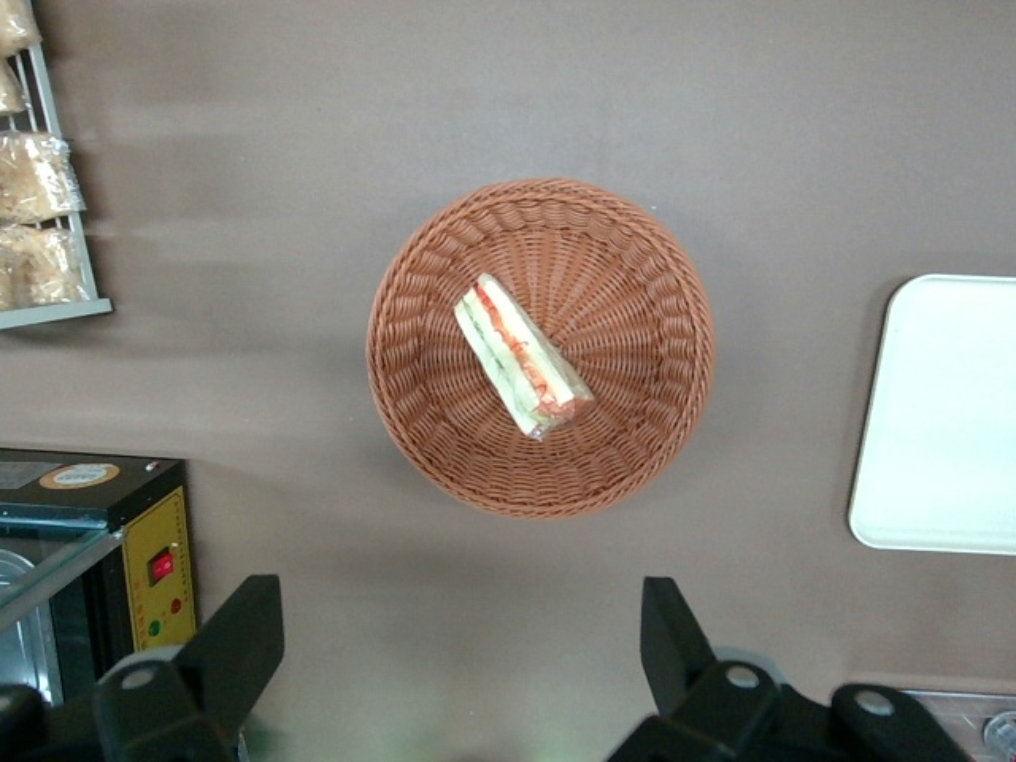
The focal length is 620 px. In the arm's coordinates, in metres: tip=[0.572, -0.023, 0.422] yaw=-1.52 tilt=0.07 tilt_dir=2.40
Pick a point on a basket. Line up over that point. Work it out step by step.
Basket: pixel (600, 277)
Spot straight below the gripper: (515, 367)
Error right in the picture ≈ 0.072 m
Error up in the picture ≈ 0.065 m
Picture right, in the arm's axes = (cos(yaw), sin(yaw)) = (cos(-1.52), sin(-1.52)) = (0.051, -0.999)
Picture up, in the arm's axes = (-sin(yaw), cos(yaw)) = (0.999, 0.051)
Move = error right × picture right + error up × picture up = 0.072 × (0.051, -0.999) + 0.065 × (0.999, 0.051) = (0.069, -0.069) m
New position = tip + move = (0.572, -0.023) + (0.069, -0.069) = (0.641, -0.092) m
Distance to move = √(0.069² + (-0.069)²) = 0.098 m
Lined up before moving (within 0.02 m)? 0.098 ≥ 0.02, so no
